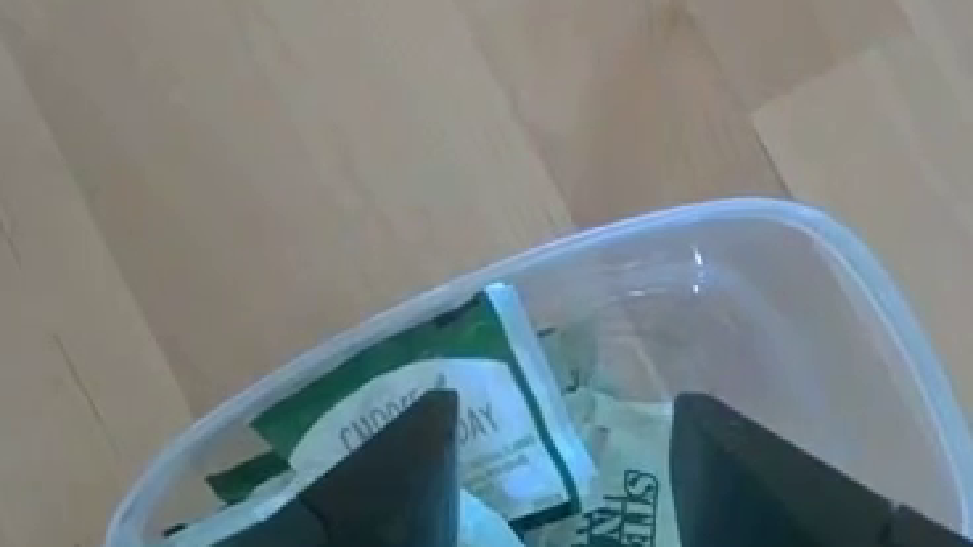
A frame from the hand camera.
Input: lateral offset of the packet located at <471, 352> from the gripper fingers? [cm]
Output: Left by 1.3 cm.
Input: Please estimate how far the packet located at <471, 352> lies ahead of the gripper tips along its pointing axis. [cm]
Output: 4.1 cm.
